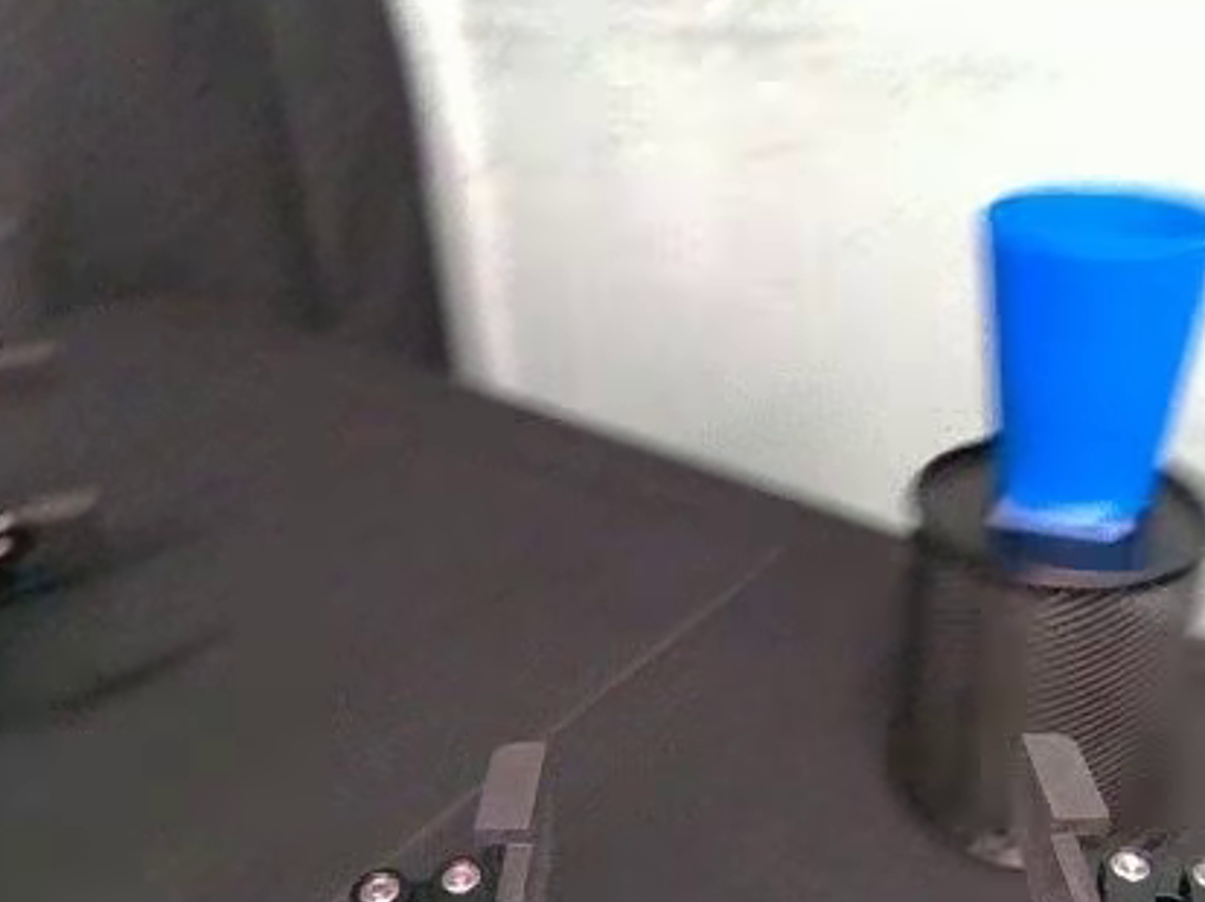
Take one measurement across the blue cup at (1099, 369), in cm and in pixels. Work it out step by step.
Real size ≈ 9.9 cm
Edges: (1089, 539), (1110, 191)
Size in pixels = √((1110 - 1089)² + (539 - 191)²) = 349 px
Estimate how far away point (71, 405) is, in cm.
66.4
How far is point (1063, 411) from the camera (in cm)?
30.0
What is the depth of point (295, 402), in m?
0.66
